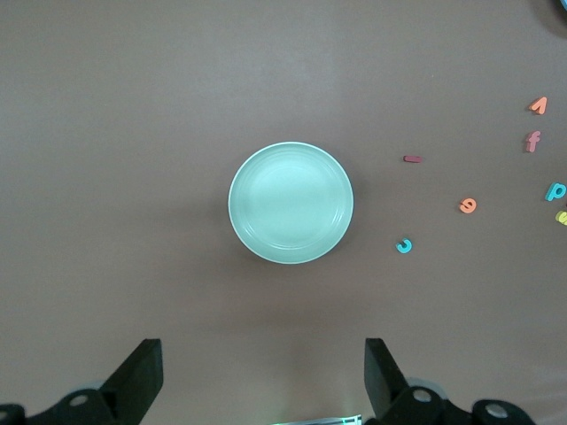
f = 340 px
Which gripper-frame move puts the fingers right at the plate at pixel (290, 195), in cm? Round it. Reply in plain English.
2 centimetres to the right, 6 centimetres up and 41 centimetres forward from the fingertips.
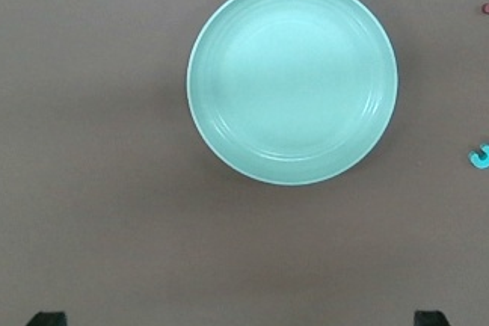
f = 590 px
Which gripper-frame move puts the fingers right at the plate at pixel (293, 74), in cm? Round it. Reply in plain English.
2 centimetres to the right, 5 centimetres up and 41 centimetres forward from the fingertips.
